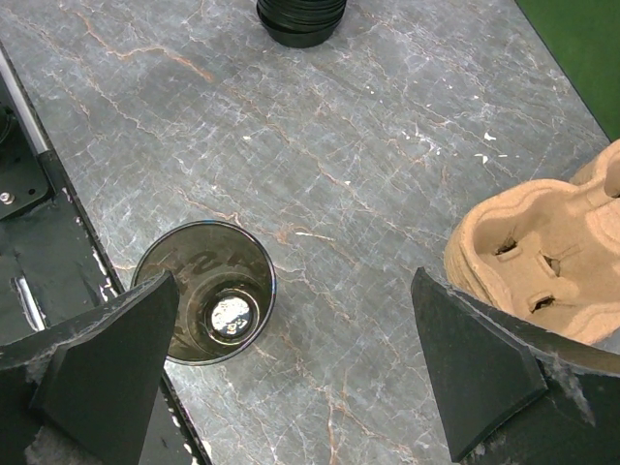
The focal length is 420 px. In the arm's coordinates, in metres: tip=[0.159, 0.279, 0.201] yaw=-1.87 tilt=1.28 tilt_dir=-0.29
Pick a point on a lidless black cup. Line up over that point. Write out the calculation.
Lidless black cup: pixel (216, 259)
Going straight down, the gripper lands at: (303, 350)
Error right in the picture ≈ -0.063 m
Error up in the picture ≈ 0.059 m
Picture right, in the arm's axes = (cos(yaw), sin(yaw)) = (cos(-1.87), sin(-1.87)) = (-0.295, -0.956)
Picture up, in the arm's axes = (-sin(yaw), cos(yaw)) = (0.956, -0.295)
Move = error right × picture right + error up × picture up = -0.063 × (-0.295, -0.956) + 0.059 × (0.956, -0.295) = (0.075, 0.043) m
Goal = tip + move = (0.159, 0.279) + (0.075, 0.043) = (0.234, 0.322) m
Distance to move = √(0.075² + 0.043²) = 0.086 m
Lined up before the move (within 0.02 m)? 0.086 ≥ 0.02, so no
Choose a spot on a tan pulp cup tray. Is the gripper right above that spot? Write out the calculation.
Tan pulp cup tray: pixel (561, 251)
Going straight down, the gripper lands at: (303, 350)
Error right in the picture ≈ 0.184 m
Error up in the picture ≈ 0.060 m
Picture right, in the arm's axes = (cos(yaw), sin(yaw)) = (cos(-1.87), sin(-1.87)) = (-0.295, -0.956)
Picture up, in the arm's axes = (-sin(yaw), cos(yaw)) = (0.956, -0.295)
Move = error right × picture right + error up × picture up = 0.184 × (-0.295, -0.956) + 0.060 × (0.956, -0.295) = (0.003, -0.194) m
Goal = tip + move = (0.159, 0.279) + (0.003, -0.194) = (0.162, 0.085) m
Distance to move = √(0.003² + (-0.194)²) = 0.194 m
Lined up (within 0.02 m)? 0.194 ≥ 0.02, so no
